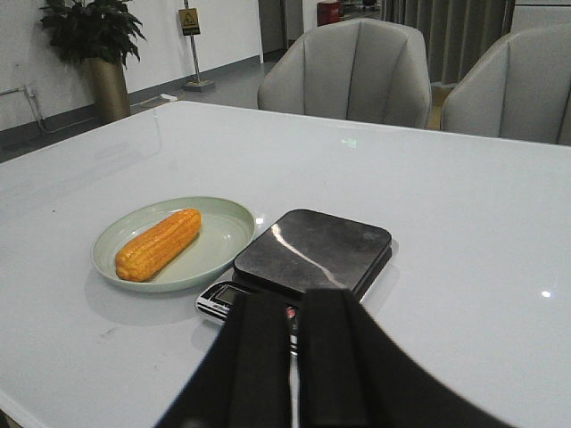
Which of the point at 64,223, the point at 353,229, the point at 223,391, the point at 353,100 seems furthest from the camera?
the point at 353,100

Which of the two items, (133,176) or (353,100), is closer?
(133,176)

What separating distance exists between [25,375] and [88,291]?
11.6 centimetres

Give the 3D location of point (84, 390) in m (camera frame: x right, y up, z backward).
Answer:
(-0.170, -0.161, -0.380)

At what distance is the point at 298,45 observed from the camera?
1.268 meters

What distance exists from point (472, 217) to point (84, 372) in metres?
0.488

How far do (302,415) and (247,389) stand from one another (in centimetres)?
1.1

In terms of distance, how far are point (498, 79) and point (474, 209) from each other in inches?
22.65

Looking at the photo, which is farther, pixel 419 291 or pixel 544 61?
pixel 544 61

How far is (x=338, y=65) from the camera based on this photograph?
1.251 meters

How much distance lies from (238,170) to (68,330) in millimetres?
402

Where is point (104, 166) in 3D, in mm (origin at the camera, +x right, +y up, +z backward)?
(-336, 70, -832)

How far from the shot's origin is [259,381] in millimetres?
83

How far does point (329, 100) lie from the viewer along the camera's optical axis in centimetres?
127.6

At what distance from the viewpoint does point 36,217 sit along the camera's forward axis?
0.666 m

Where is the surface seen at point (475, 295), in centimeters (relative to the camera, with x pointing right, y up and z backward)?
(19.7, -9.4, -45.3)

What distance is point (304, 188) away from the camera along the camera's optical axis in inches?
27.34

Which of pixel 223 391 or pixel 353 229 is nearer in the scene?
pixel 223 391

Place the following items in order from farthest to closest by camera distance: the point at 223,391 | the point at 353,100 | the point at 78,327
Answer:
the point at 353,100
the point at 78,327
the point at 223,391

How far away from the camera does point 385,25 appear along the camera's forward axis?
1194 mm

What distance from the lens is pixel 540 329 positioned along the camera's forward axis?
0.408 metres

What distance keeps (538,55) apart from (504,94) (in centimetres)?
10.6

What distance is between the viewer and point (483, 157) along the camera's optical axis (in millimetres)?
757
